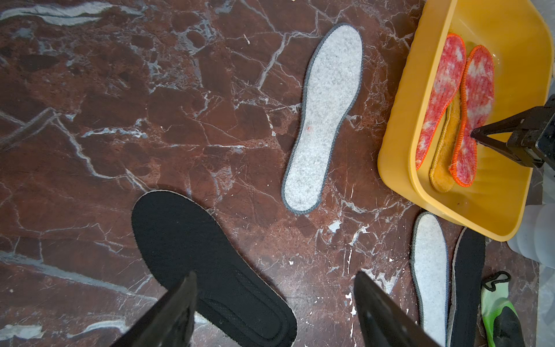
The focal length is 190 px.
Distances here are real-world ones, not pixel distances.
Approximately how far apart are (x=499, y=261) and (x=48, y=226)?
2.356ft

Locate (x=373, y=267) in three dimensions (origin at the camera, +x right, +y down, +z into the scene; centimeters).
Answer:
(14.8, 13.6, 29.8)

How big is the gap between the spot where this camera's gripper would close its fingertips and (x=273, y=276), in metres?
0.172

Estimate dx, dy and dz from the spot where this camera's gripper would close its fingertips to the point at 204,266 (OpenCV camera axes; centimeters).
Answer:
(-8.1, 4.9, 12.4)

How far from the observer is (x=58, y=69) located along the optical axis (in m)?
0.184

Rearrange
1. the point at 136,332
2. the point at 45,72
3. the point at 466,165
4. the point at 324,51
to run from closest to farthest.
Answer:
the point at 136,332 < the point at 45,72 < the point at 324,51 < the point at 466,165

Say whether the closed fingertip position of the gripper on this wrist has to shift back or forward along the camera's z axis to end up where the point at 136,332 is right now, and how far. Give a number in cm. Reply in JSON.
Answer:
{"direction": "back", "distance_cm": 3.3}

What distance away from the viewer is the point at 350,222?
28.6 cm

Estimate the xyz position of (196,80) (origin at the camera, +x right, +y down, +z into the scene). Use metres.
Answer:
(-0.091, -0.098, 0.222)

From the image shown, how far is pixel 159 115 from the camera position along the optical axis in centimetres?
21.0

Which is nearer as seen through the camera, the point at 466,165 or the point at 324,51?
the point at 324,51

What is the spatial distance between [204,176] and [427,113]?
0.340 metres

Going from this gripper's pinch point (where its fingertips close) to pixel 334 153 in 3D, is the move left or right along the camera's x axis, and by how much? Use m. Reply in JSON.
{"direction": "right", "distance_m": 0.082}

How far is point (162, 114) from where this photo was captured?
8.29 inches

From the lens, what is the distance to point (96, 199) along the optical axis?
0.631 ft

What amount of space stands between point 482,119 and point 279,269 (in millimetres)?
420

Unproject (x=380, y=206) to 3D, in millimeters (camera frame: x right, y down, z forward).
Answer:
(162, 49, 303)

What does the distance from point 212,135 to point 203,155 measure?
0.024 metres

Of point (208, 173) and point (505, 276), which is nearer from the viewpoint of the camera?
point (208, 173)

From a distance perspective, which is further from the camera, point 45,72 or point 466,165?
point 466,165

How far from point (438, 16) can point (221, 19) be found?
291mm

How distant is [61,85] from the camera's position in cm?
18.4

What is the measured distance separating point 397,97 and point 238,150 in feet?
0.810

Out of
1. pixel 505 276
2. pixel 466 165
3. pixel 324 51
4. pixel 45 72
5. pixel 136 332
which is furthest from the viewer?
pixel 505 276

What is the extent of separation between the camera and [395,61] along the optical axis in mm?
315

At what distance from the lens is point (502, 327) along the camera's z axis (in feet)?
1.220

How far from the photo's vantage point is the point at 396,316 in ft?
0.216
